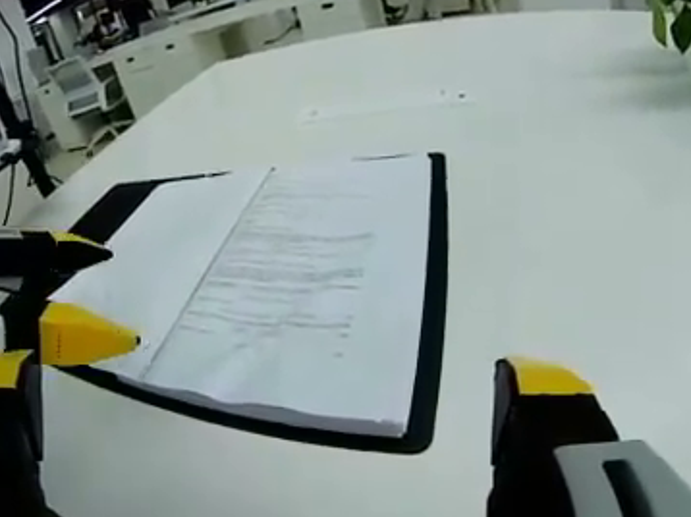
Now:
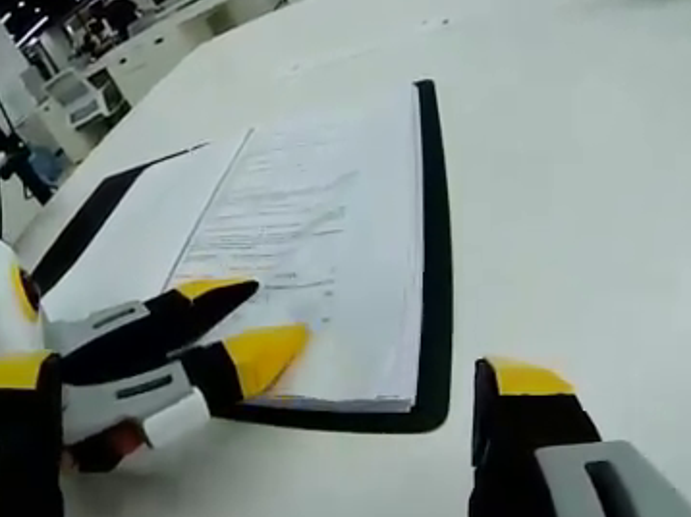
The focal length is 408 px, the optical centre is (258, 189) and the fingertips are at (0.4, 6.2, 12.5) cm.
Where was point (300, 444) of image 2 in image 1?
[306, 456]
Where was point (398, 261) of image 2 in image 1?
[405, 316]
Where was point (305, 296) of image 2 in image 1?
[322, 334]
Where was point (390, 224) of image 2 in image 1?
[399, 284]
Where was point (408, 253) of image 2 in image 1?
[413, 308]
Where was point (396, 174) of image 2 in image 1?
[407, 240]
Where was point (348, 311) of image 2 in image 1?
[359, 350]
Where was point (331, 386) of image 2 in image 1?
[339, 410]
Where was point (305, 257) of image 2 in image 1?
[323, 301]
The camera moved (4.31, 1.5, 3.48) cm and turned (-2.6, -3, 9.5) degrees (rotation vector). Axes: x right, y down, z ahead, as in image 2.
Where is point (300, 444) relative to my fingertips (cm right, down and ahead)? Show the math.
Match in image 1: (306, 456)
Lens distortion: too large to triangulate
Depth by eye: about 16.3 cm
Right of the camera: about 1.9 cm
Down from the camera: about 12.0 cm
From the fingertips = (right, down, depth) - fingertips = (1.9, 12.0, 16.3) - (0.4, 6.2, 12.5) = (1.5, 5.8, 3.8) cm
Between the fingers? no
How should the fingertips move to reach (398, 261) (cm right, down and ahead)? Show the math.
Match in image 1: (405, 316)
Lens distortion: too large to triangulate
Depth by eye: about 21.0 cm
Right of the camera: about 7.6 cm
Down from the camera: about 3.9 cm
From the fingertips = (right, down, depth) - fingertips = (7.6, 3.9, 21.0) - (0.4, 6.2, 12.5) = (7.2, -2.3, 8.5) cm
Between the fingers? no
